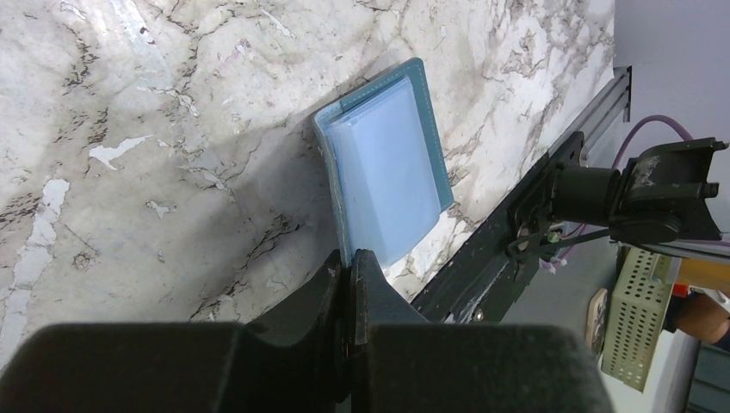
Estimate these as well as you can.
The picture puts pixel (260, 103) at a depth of 7 in.
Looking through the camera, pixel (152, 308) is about 6 in away.
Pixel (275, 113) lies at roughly 7 in from the camera.
